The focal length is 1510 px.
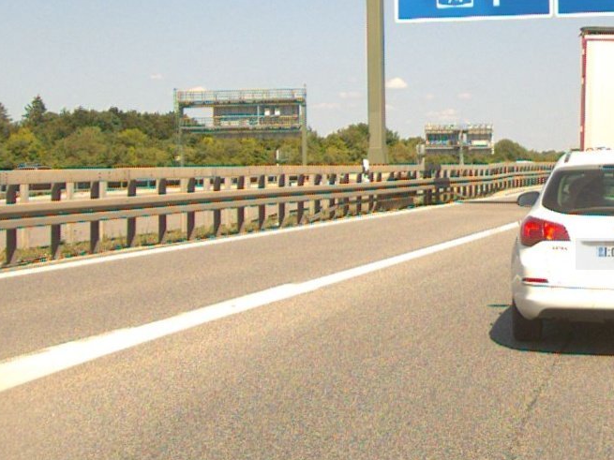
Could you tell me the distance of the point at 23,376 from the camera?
396 inches

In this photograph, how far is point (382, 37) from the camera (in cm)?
4319

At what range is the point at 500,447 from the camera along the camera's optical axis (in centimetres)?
775

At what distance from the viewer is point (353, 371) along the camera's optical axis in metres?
10.3

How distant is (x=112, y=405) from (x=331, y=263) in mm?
11190

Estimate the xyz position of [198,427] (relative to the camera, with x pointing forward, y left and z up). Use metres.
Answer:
(8.25, 0.57, -1.00)

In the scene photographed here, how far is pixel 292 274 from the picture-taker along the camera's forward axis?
18.4 metres

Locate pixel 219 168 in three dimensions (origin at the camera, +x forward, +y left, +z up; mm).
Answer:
(28071, 1593, 1090)

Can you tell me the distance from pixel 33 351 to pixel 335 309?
12.3 feet

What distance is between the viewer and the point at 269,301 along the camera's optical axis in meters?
15.1

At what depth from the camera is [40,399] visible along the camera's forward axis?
9.03 meters

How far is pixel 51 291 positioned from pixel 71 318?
106 inches

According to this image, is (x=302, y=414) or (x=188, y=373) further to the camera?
(x=188, y=373)

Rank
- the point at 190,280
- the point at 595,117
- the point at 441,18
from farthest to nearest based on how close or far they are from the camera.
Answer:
the point at 441,18 → the point at 595,117 → the point at 190,280

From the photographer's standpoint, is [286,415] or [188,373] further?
[188,373]

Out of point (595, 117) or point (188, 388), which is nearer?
point (188, 388)

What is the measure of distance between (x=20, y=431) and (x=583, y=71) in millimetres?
24961

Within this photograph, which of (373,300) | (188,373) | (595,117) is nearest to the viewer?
(188,373)

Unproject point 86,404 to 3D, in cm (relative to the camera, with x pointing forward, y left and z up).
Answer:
(895, 126, -95)

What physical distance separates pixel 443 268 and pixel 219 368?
30.6 feet

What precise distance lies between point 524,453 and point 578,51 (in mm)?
24622

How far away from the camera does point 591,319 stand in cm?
1039

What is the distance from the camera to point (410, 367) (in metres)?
10.6
